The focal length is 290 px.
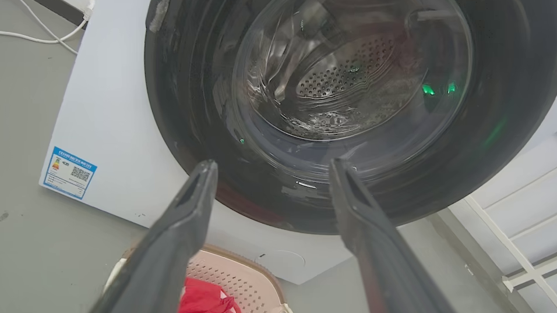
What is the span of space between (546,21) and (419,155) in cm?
22.1

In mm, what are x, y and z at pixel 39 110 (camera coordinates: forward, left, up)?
(640, 552, 106)

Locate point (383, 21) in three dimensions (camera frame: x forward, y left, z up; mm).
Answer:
(366, -137, 177)

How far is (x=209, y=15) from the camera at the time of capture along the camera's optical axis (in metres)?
0.31

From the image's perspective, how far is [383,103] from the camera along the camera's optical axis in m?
0.45

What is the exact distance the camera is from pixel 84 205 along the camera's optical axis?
0.57m

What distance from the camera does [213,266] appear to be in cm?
54.1

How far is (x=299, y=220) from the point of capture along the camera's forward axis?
19.63 inches

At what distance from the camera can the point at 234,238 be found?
61.1 cm

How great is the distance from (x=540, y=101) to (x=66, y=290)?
0.75 metres

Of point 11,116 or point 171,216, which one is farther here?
point 11,116

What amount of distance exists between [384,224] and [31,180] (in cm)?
68.8

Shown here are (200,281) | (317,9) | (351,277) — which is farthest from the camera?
(351,277)

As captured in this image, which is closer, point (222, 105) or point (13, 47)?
point (222, 105)

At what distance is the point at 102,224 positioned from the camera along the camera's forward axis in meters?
0.57

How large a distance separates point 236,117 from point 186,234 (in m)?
0.35

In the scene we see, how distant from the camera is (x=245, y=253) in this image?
649 millimetres

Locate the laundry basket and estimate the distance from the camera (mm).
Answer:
(256,292), 570 mm
